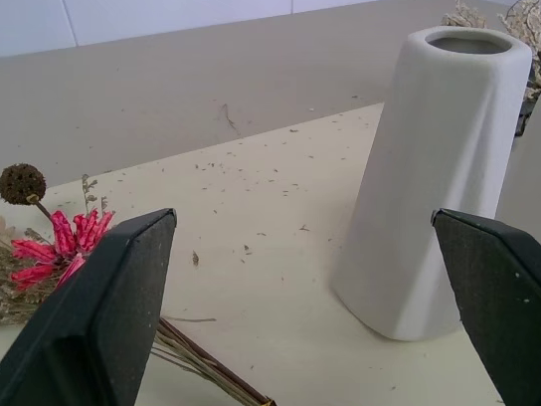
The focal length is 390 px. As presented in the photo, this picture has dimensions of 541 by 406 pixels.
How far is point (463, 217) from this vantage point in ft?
0.31

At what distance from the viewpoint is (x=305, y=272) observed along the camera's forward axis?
0.818ft

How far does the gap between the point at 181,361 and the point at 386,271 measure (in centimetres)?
11.2

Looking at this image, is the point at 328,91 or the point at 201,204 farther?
the point at 328,91

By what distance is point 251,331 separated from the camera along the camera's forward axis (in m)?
0.21

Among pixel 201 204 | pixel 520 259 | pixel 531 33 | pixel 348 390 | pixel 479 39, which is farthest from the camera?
pixel 531 33

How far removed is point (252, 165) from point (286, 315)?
158 millimetres

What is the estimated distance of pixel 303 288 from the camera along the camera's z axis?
240mm

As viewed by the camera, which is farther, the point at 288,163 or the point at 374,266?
the point at 288,163

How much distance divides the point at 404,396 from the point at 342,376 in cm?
2.9

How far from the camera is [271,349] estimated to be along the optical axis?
20.6 centimetres

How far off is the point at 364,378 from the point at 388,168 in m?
0.10

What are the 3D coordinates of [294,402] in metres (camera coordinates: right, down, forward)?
(0.011, 0.094, 0.185)

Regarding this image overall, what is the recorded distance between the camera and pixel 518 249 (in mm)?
75

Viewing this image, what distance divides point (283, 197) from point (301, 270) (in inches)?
2.99

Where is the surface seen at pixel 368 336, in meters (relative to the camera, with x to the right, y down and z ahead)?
(0.053, 0.072, 0.212)

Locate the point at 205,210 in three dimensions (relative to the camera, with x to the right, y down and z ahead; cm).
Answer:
(-4.9, 0.6, 29.8)

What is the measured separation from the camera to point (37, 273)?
192mm

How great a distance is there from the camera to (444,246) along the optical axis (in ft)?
0.34

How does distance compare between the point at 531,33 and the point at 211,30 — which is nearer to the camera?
the point at 531,33

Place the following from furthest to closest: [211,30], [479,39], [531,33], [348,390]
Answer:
1. [211,30]
2. [531,33]
3. [348,390]
4. [479,39]

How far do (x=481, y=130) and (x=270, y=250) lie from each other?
0.16 m

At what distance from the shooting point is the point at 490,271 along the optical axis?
8.0 centimetres
